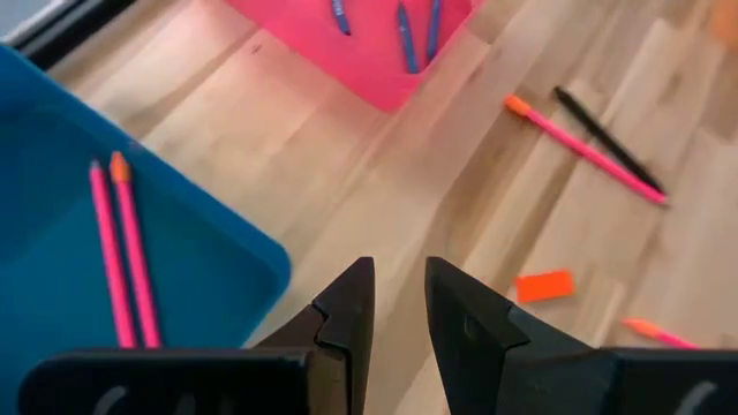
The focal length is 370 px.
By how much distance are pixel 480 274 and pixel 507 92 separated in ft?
0.595

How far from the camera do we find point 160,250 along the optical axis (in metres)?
0.274

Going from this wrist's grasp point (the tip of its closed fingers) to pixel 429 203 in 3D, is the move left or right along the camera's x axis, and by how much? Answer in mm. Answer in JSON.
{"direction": "right", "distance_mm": 39}

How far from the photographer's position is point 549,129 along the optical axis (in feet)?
1.165

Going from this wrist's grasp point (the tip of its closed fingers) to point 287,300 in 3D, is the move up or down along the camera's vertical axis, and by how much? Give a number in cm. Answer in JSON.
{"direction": "down", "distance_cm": 4.8}

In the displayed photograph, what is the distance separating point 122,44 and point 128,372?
0.371 metres

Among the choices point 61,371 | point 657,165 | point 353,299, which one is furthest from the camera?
point 657,165

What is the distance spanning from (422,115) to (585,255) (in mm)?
191

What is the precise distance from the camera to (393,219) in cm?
31.0

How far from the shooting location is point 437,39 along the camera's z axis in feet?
1.197

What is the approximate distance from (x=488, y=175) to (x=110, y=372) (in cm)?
33.0

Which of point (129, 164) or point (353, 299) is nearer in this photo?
point (353, 299)

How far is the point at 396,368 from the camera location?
0.280 meters

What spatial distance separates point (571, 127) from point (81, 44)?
17.49 inches

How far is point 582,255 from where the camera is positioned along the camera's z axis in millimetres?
328

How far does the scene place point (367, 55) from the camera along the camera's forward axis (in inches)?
11.78

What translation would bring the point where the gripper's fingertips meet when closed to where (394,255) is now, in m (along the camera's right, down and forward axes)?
(0.009, 0.017, 0.193)

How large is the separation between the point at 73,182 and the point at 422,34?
325 mm

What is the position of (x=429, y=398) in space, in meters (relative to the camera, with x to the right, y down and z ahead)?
(0.043, 0.140, 0.278)

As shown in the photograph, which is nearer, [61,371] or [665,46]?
[61,371]

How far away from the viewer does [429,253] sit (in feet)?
1.009

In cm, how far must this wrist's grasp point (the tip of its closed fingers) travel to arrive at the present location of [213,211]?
19.8

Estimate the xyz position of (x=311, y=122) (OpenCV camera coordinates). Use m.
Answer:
(-0.051, -0.076, 0.322)

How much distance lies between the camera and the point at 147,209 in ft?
0.918

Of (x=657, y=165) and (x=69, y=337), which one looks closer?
(x=69, y=337)

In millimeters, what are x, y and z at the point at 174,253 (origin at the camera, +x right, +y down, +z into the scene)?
(-146, 31, 275)

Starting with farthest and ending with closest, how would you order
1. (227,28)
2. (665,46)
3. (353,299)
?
(665,46)
(227,28)
(353,299)
